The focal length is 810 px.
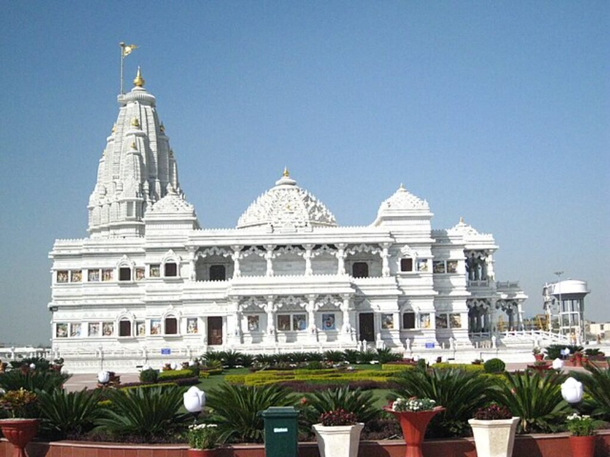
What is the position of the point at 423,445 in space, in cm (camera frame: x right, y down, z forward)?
(229, 419, 1566)

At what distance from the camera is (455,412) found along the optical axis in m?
16.5

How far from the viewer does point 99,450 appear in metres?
16.1

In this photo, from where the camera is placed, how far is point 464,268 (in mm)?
65688

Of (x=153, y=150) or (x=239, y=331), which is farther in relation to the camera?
(x=153, y=150)

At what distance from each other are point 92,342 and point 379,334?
2249 centimetres

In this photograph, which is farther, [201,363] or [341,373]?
[201,363]

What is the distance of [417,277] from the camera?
210ft

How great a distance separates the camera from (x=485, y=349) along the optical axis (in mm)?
53562

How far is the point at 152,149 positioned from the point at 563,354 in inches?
1839

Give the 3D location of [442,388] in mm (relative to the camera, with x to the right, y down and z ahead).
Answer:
(2822, 3287, 16719)

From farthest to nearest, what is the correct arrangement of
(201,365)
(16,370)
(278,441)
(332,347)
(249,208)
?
1. (249,208)
2. (332,347)
3. (201,365)
4. (16,370)
5. (278,441)

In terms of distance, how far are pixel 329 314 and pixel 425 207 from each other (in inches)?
485

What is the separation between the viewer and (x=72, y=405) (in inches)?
696

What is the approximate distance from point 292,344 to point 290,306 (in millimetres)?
3989

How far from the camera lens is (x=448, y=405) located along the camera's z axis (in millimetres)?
16500

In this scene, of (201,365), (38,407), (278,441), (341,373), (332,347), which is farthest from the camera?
(332,347)

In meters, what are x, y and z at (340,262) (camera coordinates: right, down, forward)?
(2.70, 2.57, 62.06)

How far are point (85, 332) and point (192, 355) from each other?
14.9 metres

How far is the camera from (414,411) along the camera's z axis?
50.1 ft

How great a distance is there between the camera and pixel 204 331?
60.9 m

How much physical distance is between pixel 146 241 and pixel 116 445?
49192 millimetres

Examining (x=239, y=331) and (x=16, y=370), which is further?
(x=239, y=331)
